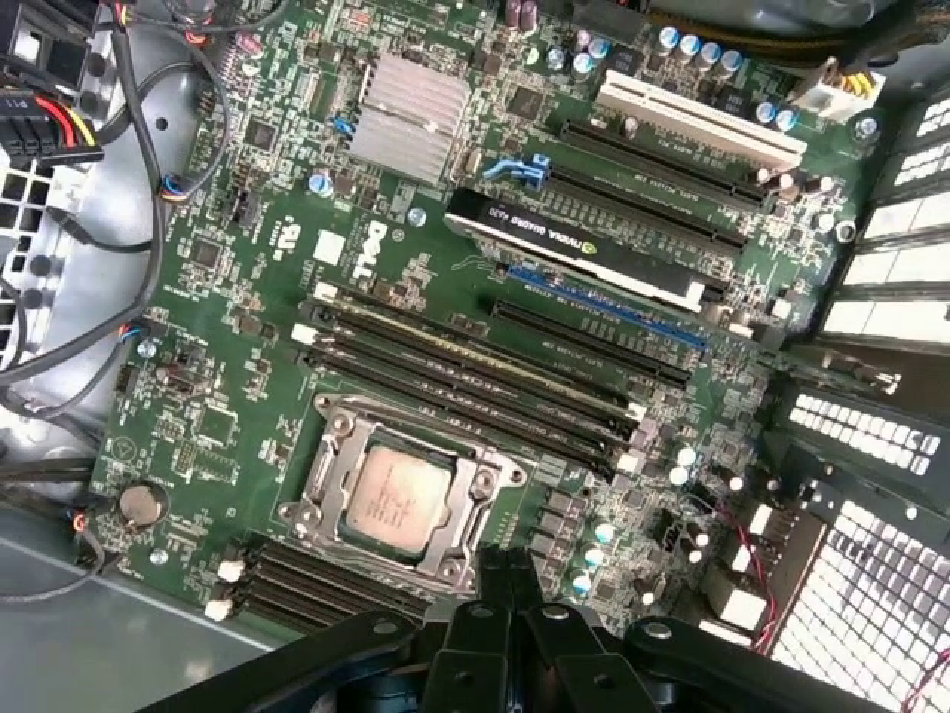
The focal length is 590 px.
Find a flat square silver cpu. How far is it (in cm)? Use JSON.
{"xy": [405, 495], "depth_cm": 27.1}
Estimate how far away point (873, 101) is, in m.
0.225
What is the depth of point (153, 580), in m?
0.293
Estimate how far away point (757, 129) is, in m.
0.237
